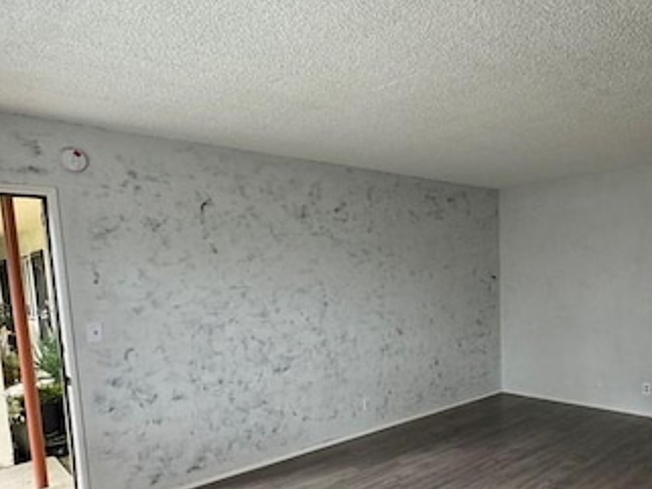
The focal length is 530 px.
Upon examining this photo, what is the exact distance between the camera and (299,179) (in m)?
4.66

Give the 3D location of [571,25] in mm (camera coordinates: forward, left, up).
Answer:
(2107, -976, 844)

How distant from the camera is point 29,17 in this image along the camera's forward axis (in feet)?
7.64

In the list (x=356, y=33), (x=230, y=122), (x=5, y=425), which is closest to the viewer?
(x=356, y=33)

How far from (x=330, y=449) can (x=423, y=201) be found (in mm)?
2634

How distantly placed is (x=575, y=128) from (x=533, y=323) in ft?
9.45

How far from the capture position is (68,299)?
11.9 ft

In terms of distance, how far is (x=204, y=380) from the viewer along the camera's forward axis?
404 cm

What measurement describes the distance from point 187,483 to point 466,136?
10.5 ft

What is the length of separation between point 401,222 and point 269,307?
5.52 feet

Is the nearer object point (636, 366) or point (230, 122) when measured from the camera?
point (230, 122)

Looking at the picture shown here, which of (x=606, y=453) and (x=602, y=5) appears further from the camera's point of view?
(x=606, y=453)

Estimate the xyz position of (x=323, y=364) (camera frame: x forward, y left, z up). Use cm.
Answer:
(466, -2, -107)

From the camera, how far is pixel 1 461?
5.61 meters

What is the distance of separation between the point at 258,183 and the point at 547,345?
357 centimetres

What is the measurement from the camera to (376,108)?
3256 millimetres

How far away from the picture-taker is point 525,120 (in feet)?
11.1

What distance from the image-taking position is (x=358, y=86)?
2.91m

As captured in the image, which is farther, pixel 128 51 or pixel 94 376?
pixel 94 376

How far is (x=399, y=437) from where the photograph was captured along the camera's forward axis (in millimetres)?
4724

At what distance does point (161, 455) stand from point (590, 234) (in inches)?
174

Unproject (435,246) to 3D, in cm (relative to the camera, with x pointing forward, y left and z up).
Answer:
(559, -119, -4)

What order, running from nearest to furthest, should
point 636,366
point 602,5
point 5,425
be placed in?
point 602,5
point 636,366
point 5,425
